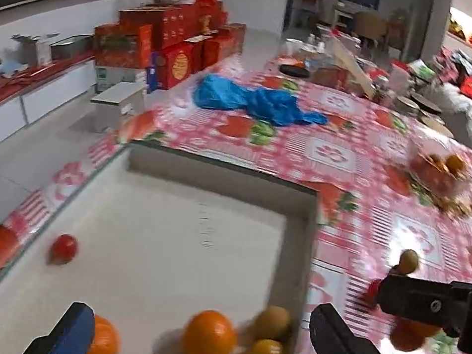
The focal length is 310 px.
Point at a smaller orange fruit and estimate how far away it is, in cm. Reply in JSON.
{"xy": [208, 337], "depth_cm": 17.7}
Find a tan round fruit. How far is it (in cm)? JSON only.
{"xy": [271, 323], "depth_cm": 19.7}
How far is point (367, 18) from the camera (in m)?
3.373
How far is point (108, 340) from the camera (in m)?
0.175
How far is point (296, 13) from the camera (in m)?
4.009
